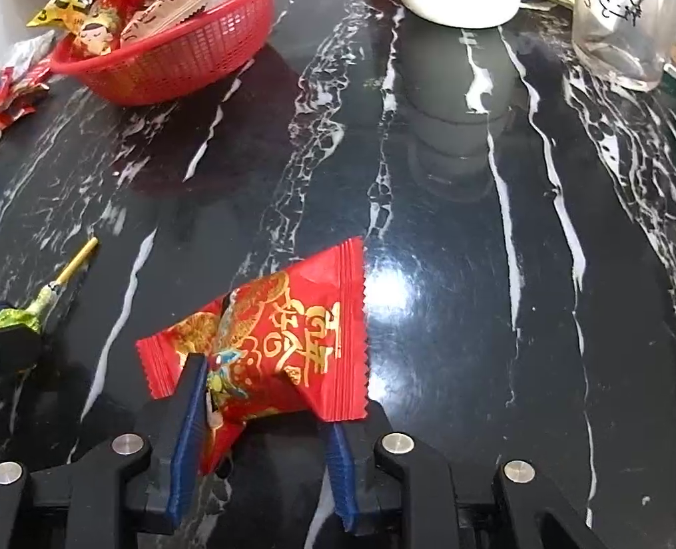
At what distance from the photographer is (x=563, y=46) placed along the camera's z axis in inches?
9.19

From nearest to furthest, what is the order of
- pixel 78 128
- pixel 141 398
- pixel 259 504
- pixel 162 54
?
pixel 259 504 → pixel 141 398 → pixel 162 54 → pixel 78 128

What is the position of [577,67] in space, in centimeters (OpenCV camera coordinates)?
(16.9, -13.3, 21.7)

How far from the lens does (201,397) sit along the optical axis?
0.094 m

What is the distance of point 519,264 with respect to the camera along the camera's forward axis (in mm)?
146

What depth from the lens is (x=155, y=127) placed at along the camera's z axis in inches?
8.85

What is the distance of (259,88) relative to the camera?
0.232 m

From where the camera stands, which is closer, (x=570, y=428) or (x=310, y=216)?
(x=570, y=428)

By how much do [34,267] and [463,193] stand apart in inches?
8.50

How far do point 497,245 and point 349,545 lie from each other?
0.383 feet

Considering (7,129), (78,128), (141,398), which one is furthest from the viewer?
(7,129)

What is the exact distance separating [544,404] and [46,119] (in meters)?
0.390

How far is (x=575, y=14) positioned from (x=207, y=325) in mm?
295

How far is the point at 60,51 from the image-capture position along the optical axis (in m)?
0.213

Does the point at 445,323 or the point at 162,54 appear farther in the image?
the point at 162,54

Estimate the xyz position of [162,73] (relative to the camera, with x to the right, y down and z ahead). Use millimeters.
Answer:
(-98, -118, 202)

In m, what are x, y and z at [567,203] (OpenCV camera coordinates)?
(0.102, -0.029, 0.159)

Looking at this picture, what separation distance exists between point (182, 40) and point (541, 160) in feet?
0.641

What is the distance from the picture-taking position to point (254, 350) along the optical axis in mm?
101

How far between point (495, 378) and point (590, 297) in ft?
0.170

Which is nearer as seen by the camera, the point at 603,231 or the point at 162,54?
the point at 603,231

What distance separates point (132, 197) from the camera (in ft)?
0.628

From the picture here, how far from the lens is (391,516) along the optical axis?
2.74 inches
